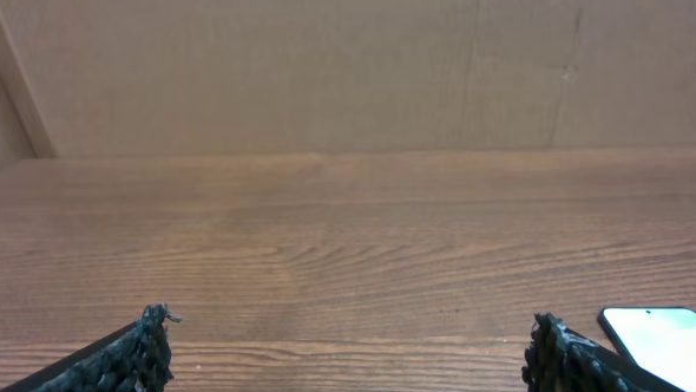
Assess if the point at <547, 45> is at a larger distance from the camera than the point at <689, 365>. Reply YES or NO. YES.
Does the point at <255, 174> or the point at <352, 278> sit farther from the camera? Farther: the point at <255, 174>
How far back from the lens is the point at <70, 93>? Roughly 594 mm.
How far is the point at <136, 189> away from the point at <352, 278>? roughly 354 mm
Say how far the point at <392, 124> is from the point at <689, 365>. Best guess: 447 mm.
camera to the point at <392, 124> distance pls Depth: 604 mm.
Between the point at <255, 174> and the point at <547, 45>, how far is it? Straight line: 461 mm.
